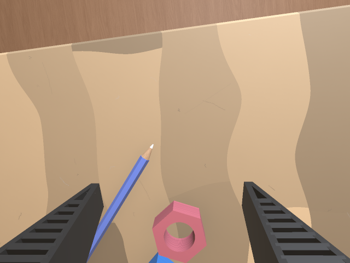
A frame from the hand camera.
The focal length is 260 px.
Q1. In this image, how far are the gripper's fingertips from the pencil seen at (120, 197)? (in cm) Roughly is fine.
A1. About 8 cm

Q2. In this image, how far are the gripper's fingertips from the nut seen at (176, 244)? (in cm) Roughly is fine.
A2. About 9 cm

